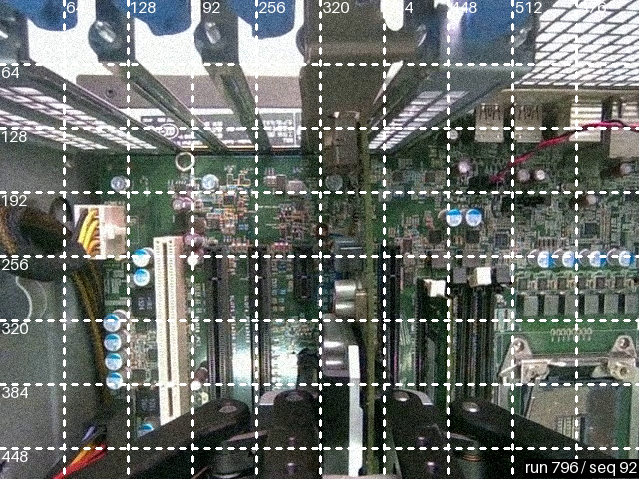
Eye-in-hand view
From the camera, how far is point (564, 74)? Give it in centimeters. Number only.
13.9
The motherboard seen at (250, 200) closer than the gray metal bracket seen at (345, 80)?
Nope
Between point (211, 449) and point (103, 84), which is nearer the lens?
point (211, 449)
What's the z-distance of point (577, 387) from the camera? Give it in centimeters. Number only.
19.8
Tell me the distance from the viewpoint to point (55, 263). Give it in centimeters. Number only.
13.3
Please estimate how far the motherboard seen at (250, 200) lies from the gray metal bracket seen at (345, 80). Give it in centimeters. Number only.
10.5
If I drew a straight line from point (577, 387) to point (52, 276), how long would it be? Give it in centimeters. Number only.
24.0
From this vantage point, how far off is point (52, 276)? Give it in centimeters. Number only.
13.2
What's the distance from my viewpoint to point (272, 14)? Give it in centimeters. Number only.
6.9
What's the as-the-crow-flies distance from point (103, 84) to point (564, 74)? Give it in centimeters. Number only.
19.2
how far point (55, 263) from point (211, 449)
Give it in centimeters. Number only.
8.7
